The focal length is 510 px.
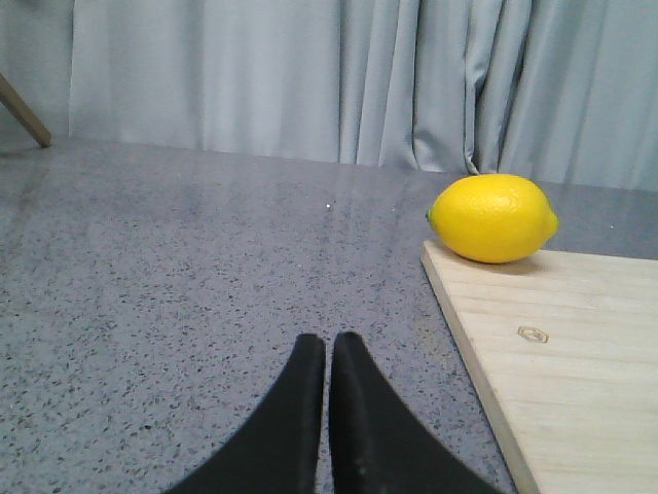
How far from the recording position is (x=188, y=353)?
0.28 m

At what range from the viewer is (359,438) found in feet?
0.24

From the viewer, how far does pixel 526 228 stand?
0.35 meters

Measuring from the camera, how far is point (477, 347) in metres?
0.28

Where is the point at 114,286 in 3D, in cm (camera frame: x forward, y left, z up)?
(33.9, 14.3, -4.0)

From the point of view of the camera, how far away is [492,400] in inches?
9.63

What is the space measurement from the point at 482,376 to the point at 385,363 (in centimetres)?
5.4

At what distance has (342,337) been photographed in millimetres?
112

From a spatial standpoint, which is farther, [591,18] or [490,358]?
[591,18]

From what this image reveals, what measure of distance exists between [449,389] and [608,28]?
662mm

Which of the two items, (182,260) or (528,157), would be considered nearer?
(182,260)

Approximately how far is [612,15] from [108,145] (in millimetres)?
716

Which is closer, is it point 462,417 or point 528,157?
point 462,417

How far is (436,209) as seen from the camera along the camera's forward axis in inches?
15.41

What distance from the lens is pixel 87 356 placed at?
0.882 ft

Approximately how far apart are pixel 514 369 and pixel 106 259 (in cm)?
28.7

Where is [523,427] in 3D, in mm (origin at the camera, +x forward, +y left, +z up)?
(223, -85, -88)

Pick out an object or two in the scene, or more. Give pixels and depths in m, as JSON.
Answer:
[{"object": "lemon", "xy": [492, 219], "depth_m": 0.356}]
